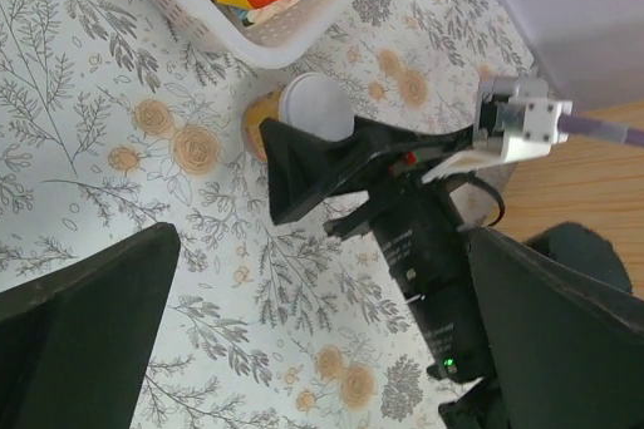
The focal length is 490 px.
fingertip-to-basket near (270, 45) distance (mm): 211
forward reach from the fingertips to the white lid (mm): 198
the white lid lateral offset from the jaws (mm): left: 7
